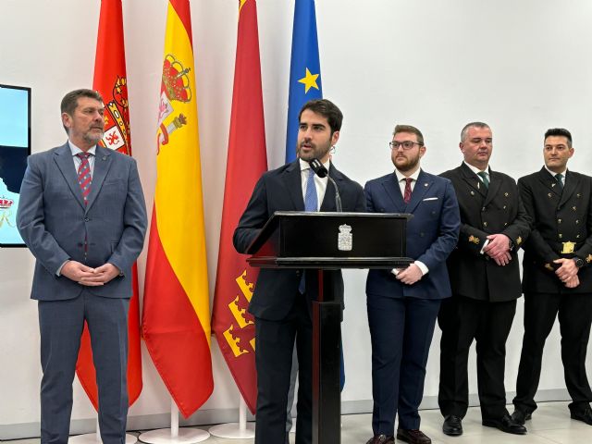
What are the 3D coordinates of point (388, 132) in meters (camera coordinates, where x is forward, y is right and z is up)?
(4.52, 0.62, 0.60)

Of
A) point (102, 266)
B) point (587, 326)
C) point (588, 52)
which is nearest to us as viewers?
point (102, 266)

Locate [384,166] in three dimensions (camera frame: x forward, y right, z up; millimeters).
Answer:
(4500, 590, 368)

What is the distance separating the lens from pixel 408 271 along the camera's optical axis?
3.41 m

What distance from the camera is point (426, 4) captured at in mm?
4645

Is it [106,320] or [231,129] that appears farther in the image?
[231,129]

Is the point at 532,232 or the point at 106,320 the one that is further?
the point at 532,232

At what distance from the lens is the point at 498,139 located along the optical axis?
15.8ft

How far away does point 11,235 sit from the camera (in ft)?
11.4

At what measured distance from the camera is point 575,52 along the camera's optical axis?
5.01 metres

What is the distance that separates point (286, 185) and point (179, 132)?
1259 millimetres

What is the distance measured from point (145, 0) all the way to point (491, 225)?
240 centimetres

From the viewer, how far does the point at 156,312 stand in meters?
3.61

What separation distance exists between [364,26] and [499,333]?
215cm

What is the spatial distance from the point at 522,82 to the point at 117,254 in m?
3.32

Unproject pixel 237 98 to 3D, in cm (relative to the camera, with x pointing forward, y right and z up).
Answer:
(383, -33, 70)

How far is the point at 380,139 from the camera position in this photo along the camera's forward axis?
14.8ft

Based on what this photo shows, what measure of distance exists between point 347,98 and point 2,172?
2146 mm

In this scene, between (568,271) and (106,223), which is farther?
(568,271)

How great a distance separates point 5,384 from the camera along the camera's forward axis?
11.9 ft

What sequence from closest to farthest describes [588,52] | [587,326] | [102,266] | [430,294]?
[102,266], [430,294], [587,326], [588,52]

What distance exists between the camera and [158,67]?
3.95 m

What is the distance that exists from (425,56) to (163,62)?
186 centimetres
